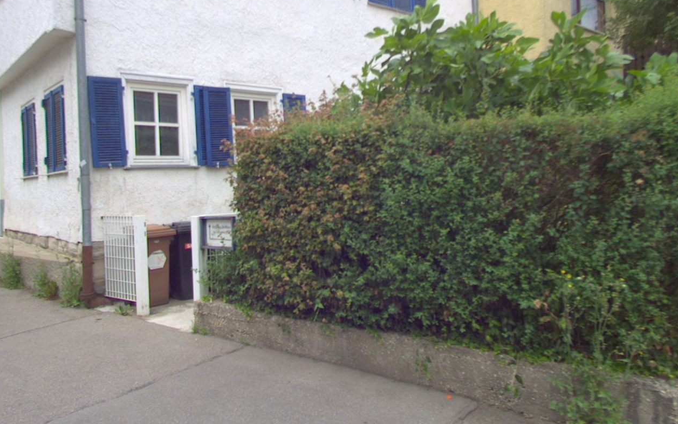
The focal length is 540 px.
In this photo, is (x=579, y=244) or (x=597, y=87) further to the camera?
(x=597, y=87)

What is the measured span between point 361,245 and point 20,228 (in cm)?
699

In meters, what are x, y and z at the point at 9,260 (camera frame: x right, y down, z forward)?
(-4.50, 0.66, 7.04)

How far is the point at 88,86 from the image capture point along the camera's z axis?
5.95 m

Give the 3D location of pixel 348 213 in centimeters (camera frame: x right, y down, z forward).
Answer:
(6, 1, 383)

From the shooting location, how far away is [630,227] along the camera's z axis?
2.98 meters

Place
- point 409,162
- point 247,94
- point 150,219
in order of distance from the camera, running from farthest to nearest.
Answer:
point 247,94 → point 150,219 → point 409,162

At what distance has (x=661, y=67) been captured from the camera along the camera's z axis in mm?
3831

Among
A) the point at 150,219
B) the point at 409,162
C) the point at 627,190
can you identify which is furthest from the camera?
the point at 150,219

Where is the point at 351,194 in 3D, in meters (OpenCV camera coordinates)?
(0.09, -0.12, 3.84)

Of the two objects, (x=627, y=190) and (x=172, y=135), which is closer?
(x=627, y=190)

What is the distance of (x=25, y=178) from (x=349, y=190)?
21.6 feet

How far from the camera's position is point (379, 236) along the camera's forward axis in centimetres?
373

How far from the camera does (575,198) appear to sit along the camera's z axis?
3113mm

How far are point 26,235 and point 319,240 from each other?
6341 millimetres

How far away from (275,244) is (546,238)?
1.98m

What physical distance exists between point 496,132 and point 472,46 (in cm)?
114

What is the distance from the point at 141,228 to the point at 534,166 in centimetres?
411

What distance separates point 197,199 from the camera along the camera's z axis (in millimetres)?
6992

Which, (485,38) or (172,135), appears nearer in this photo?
(485,38)

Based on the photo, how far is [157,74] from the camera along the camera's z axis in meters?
6.62

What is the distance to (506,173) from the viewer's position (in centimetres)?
323

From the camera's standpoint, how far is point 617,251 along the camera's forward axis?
2987 mm
